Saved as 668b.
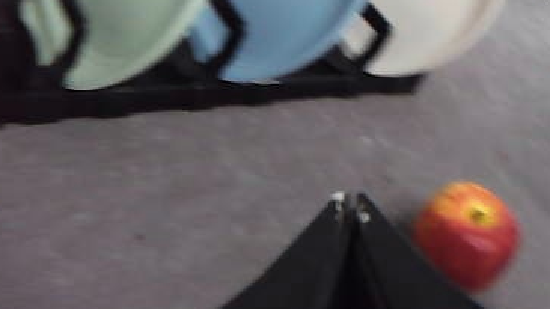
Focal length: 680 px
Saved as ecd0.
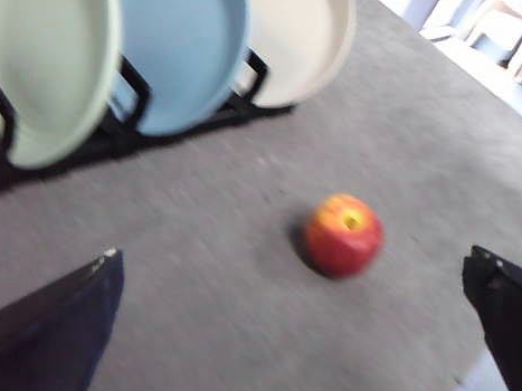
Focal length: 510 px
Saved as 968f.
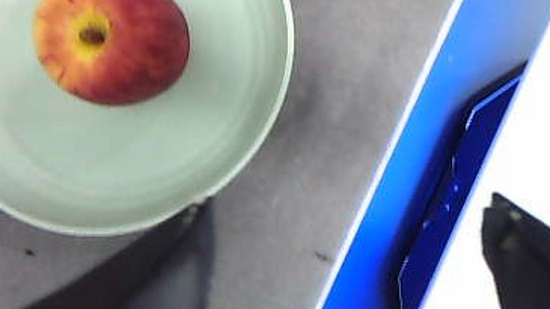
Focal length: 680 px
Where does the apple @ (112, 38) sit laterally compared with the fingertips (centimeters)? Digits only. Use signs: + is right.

-11.4

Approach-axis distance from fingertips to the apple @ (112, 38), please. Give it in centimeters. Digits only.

20.0

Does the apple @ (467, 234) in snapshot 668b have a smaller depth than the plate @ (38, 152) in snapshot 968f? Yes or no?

No.

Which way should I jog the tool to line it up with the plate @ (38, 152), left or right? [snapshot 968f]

left

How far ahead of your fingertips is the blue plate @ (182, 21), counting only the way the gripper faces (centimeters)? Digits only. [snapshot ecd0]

41.9

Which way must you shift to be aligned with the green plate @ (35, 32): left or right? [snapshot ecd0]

left

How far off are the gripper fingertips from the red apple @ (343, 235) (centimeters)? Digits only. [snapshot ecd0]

33.2

